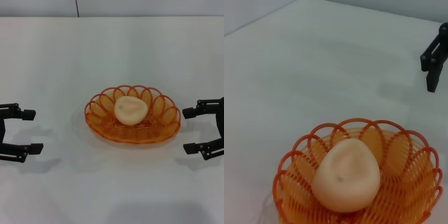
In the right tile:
Question: How wide is the pastry near [346, 175], for grasping purposes in centimeters?
Answer: 5.2 cm

Question: How far is the basket near [397, 221] from the pastry near [346, 175] in centimeters?
Answer: 5.5 cm

Question: Could you estimate how far the basket near [397, 221] is from the camera in centimeters?
Answer: 33.8 cm

